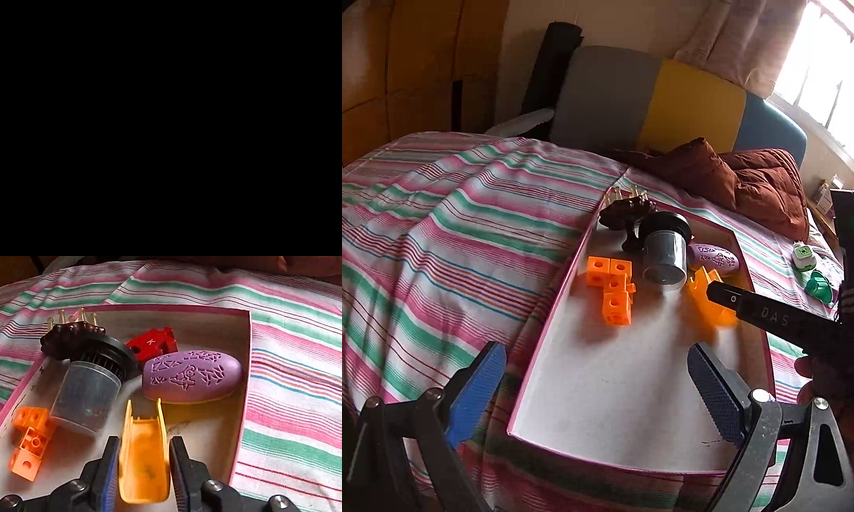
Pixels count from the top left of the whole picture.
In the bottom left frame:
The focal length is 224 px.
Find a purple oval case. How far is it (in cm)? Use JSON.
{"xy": [191, 377], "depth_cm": 15.0}
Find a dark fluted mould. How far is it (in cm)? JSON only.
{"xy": [71, 339], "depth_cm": 17.4}
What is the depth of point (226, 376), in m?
0.145
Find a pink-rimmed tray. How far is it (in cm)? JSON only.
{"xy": [242, 406], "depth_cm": 12.6}
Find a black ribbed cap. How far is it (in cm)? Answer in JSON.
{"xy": [115, 351], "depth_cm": 16.0}
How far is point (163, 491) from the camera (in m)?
0.100
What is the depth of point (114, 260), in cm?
93.0
